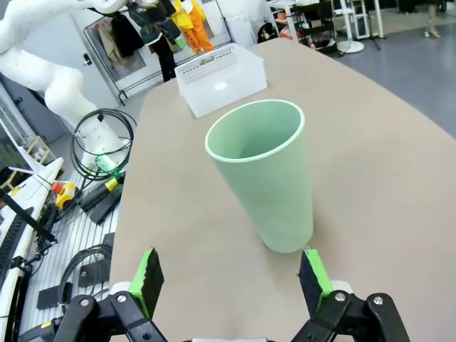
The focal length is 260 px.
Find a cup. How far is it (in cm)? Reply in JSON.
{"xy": [267, 179], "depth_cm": 19.8}
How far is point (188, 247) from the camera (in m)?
0.352
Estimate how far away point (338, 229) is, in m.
0.291
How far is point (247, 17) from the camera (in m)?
3.310
